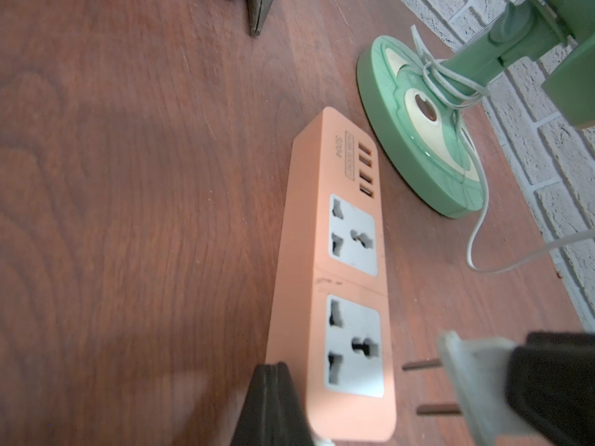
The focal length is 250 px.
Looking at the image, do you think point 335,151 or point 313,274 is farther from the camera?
point 335,151

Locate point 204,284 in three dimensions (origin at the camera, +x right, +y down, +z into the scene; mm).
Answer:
(-40, 25, 102)

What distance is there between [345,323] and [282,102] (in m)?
0.139

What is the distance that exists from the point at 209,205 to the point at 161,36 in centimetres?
9.2

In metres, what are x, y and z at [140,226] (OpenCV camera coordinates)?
(-0.063, 0.002, 0.093)

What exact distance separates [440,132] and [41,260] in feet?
1.016

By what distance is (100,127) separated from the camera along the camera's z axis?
9.6 cm

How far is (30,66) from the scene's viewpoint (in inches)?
3.42

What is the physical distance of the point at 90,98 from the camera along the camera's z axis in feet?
0.317

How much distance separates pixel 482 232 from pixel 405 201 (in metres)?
0.158

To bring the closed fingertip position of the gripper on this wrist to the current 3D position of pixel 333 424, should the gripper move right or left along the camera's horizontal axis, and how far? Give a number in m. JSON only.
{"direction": "right", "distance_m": 0.021}

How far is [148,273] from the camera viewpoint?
9.0 centimetres

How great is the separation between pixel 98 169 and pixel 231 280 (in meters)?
0.068

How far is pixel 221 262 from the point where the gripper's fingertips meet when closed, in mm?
46

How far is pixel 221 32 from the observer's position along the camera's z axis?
15.7 cm

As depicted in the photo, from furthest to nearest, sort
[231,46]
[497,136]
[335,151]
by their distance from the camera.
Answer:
[497,136]
[231,46]
[335,151]

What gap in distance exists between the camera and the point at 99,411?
0.070m

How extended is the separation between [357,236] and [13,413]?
13.3cm

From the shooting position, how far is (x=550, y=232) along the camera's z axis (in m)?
0.538

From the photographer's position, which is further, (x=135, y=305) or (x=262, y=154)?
(x=262, y=154)

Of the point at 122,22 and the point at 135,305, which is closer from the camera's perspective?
the point at 135,305

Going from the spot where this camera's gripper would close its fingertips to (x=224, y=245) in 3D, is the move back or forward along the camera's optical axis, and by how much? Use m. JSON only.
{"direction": "forward", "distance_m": 0.019}

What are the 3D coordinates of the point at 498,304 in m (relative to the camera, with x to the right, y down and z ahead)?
(0.203, 0.079, 0.275)

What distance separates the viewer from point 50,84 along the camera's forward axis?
8.9 centimetres

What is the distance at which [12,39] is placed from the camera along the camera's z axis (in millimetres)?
86

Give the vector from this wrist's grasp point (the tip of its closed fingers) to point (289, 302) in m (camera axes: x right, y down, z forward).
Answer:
(0.005, -0.020, 0.014)

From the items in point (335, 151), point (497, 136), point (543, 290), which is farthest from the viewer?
point (497, 136)
